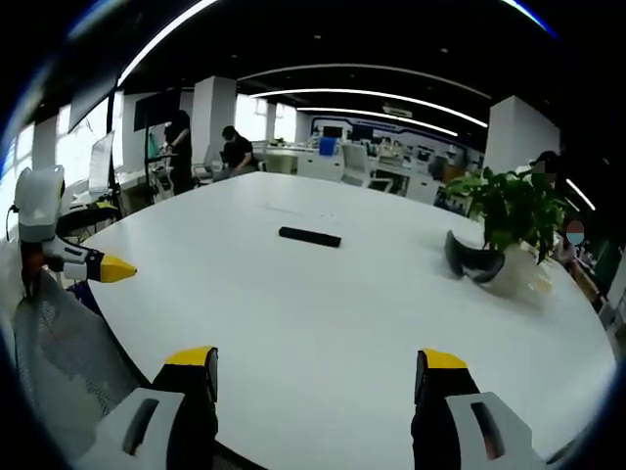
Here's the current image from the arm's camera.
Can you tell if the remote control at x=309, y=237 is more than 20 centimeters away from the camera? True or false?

True

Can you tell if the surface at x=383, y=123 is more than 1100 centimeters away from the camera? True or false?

False

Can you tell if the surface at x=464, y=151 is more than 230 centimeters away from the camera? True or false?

True

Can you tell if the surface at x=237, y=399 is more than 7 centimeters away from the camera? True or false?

True

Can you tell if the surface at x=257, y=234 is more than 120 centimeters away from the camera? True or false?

False

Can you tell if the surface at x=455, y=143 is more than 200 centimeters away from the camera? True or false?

True

